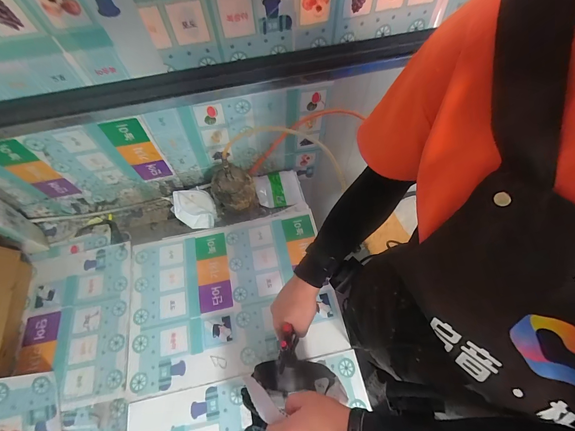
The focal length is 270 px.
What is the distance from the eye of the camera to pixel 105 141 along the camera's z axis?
2.145 ft

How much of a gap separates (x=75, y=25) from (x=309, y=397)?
69.5 cm

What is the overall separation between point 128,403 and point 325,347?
1.551 feet

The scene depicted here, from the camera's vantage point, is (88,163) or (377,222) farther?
(88,163)

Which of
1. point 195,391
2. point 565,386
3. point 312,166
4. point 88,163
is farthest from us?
point 312,166

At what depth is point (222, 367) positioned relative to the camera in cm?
65.0

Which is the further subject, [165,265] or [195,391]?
[165,265]

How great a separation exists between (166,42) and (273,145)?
354 mm

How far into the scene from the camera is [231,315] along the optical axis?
2.292 ft

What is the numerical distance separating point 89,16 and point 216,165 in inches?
16.81

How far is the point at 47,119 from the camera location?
0.57m

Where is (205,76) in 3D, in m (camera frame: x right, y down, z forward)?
(-0.175, -0.297, 0.576)

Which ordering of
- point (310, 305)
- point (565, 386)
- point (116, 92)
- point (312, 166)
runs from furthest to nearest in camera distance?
1. point (312, 166)
2. point (116, 92)
3. point (310, 305)
4. point (565, 386)

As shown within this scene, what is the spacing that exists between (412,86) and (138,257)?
780 mm

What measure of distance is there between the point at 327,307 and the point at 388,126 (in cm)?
50.9

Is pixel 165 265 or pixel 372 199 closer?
pixel 372 199

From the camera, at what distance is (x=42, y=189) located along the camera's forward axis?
0.74 meters

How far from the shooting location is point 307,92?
2.190 ft

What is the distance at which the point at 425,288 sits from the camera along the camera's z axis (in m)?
0.33

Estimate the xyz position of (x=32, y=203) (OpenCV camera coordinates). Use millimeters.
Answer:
(-735, -36, 783)

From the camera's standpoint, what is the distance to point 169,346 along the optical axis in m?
0.67

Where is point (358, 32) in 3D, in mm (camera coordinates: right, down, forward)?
(152, -392, 581)

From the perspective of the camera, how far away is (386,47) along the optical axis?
2.061 ft
